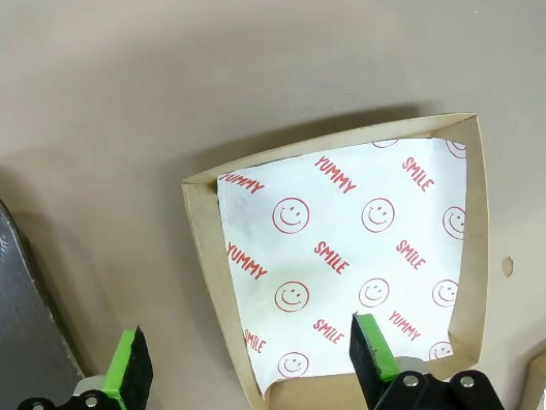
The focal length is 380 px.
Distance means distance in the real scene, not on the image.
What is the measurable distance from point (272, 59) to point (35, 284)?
0.544ft

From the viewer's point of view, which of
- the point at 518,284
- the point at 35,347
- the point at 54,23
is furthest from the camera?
the point at 518,284

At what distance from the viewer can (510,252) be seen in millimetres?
213

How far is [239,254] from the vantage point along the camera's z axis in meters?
0.187

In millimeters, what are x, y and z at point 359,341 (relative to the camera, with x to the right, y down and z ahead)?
(31, 48, 124)

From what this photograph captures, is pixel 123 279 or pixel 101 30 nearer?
pixel 101 30

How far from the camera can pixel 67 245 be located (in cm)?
17.5

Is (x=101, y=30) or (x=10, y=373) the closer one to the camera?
(x=101, y=30)

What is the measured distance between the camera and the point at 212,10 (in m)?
0.160

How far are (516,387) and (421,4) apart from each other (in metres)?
0.305

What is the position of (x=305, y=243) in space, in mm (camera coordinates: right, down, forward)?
(17, 20, 191)

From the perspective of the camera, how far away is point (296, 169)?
180 millimetres

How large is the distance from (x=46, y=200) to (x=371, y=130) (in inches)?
6.38

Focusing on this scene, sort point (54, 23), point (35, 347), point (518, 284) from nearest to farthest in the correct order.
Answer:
point (54, 23), point (35, 347), point (518, 284)

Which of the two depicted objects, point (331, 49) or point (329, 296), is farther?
point (329, 296)

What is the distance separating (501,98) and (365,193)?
107 millimetres

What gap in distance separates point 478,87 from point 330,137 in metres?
0.102

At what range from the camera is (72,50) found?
0.154 m

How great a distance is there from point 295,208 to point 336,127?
4.5 cm

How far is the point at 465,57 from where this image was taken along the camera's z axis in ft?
0.593

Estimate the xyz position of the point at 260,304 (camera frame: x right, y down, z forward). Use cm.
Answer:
(-0.7, 5.3, 19.5)

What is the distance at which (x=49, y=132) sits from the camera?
0.161m

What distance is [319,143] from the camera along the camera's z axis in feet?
0.539
